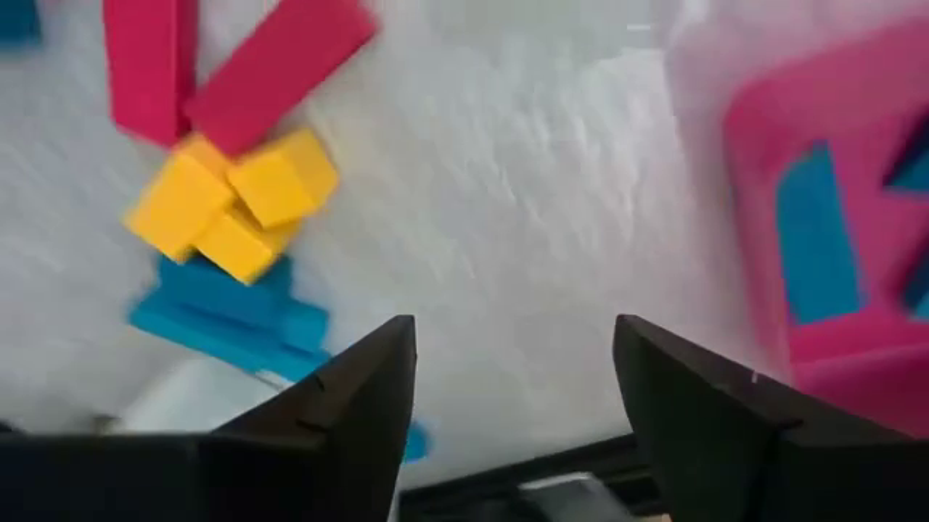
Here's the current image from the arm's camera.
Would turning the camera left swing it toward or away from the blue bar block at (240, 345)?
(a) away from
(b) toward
(b)
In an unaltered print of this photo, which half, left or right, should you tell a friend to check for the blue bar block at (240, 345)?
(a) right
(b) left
(b)
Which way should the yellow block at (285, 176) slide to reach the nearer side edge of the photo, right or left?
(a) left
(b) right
(a)
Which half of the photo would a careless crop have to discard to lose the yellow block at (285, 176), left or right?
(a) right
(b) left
(b)
